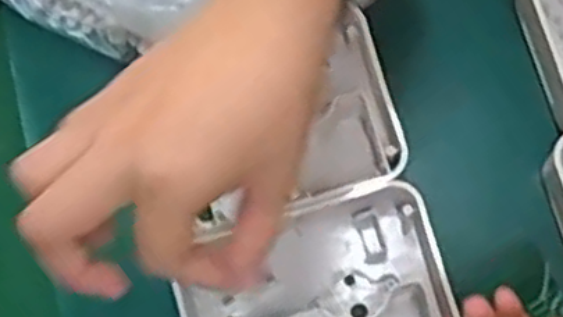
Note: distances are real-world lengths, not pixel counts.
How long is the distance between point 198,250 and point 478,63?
0.25 m

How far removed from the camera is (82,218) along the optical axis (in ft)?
1.03

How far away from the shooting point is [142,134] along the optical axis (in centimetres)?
30.5

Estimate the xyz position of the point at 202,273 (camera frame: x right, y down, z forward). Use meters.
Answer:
(-0.029, 0.042, 0.333)

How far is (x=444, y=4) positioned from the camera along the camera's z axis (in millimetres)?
513

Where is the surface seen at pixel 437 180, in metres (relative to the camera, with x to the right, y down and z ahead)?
(0.086, 0.012, 0.499)

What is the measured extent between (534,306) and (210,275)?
0.676 feet

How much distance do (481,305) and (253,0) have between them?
13.7 centimetres

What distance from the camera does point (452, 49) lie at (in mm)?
512

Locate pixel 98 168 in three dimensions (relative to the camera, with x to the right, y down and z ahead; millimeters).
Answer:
(-61, 4, 310)

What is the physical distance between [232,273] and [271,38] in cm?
9.0

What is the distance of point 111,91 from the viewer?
32.8 cm

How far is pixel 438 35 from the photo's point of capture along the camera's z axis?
1.681 feet

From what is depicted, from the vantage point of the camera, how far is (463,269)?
480mm

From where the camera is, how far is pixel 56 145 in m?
0.32

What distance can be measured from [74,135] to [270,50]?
0.246ft

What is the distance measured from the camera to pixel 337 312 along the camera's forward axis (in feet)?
1.52
